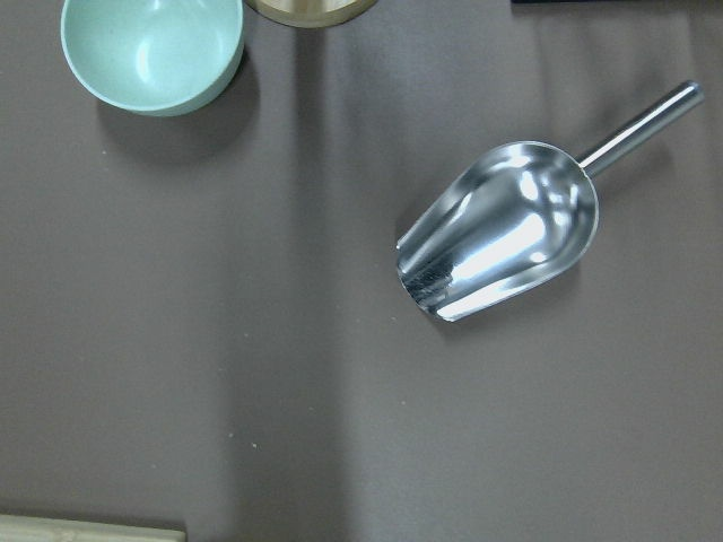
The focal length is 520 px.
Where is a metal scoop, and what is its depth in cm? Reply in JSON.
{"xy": [515, 220], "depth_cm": 37.3}
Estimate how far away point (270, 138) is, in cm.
41.9
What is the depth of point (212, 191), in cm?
41.8
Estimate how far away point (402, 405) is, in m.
0.393
